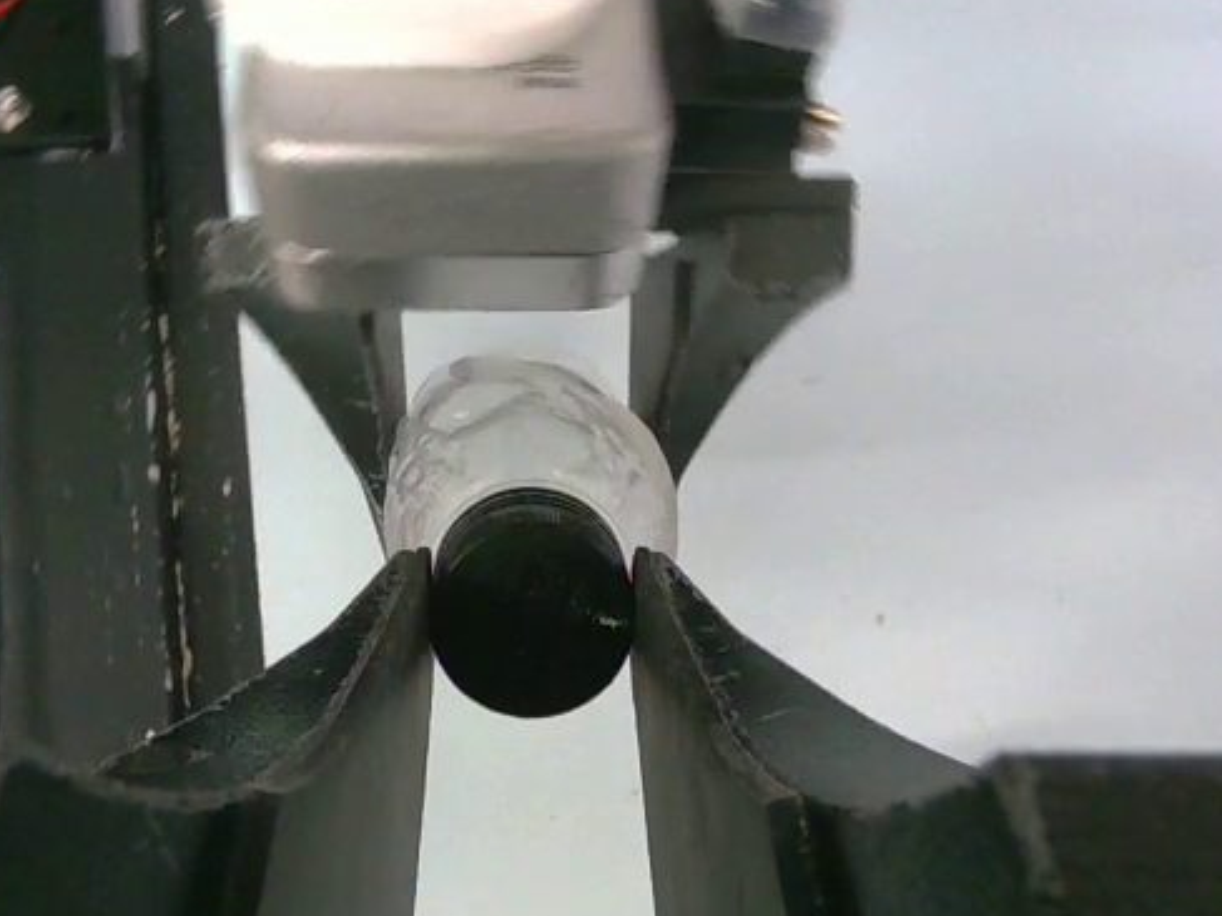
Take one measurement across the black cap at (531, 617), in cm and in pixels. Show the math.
True size ~ 3.3 cm
Endpoints: (531, 490), (531, 716)
Size in the image = 716 - 490 = 226 px
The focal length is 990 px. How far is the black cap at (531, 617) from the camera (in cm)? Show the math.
Depth = focal length * true size / size in the image = 990 * 3.3 / 226 = 14.5 cm
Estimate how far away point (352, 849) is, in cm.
8.8
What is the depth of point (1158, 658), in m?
0.42
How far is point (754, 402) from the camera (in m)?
0.42
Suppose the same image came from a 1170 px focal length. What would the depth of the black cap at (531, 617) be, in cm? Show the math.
Depth = focal length * true size / size in the image = 1170 * 3.3 / 226 = 17.1 cm
